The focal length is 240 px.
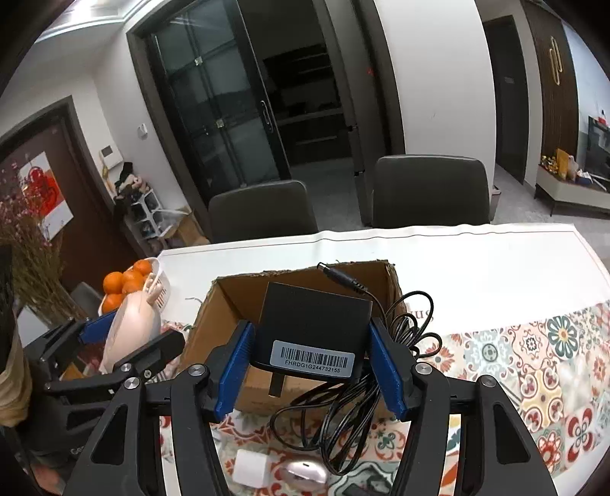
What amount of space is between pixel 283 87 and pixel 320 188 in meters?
1.672

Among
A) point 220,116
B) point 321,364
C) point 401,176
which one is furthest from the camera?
point 220,116

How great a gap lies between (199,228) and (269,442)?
180.6 centimetres

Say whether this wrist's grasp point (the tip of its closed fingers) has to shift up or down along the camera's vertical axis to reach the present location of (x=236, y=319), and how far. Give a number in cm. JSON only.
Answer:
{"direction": "down", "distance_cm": 4.8}

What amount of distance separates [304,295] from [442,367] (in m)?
0.289

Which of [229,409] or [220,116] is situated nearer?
[229,409]

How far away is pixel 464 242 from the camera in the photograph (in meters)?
0.443

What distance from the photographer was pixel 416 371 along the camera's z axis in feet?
0.230

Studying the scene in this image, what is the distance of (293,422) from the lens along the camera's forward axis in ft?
0.894

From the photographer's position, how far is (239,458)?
0.220 meters

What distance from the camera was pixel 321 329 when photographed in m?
0.100

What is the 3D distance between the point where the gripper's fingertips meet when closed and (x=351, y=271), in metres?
0.141

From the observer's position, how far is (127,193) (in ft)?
4.501

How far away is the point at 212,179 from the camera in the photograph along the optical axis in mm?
1583

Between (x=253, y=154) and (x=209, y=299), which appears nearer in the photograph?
(x=209, y=299)

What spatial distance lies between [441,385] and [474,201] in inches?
28.10

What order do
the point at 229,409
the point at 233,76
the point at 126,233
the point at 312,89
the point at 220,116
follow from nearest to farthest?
the point at 229,409
the point at 233,76
the point at 220,116
the point at 126,233
the point at 312,89

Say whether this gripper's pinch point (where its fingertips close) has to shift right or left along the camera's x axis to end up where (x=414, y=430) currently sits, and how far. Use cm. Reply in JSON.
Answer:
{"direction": "right", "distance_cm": 2.8}

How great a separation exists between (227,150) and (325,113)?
5.953 feet

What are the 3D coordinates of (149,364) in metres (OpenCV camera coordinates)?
(-0.086, 0.055, 0.097)

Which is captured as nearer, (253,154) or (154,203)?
(253,154)

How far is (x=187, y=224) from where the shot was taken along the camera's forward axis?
164.6 cm

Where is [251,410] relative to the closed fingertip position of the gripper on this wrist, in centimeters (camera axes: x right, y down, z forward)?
(-8.3, 17.4, 15.1)

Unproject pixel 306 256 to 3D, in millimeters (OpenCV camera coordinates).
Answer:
(-4, -15, 540)

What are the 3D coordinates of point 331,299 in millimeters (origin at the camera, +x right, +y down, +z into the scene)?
(10, 17, 106)

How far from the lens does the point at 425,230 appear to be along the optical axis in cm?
49.9

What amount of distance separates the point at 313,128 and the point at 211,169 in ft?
6.140
